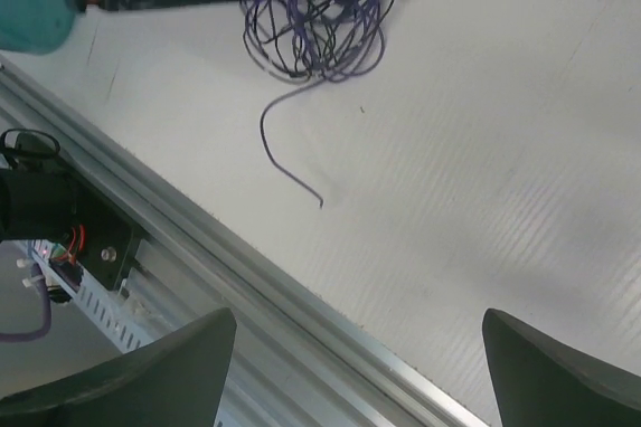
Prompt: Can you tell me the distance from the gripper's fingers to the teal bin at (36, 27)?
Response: Around 429 mm.

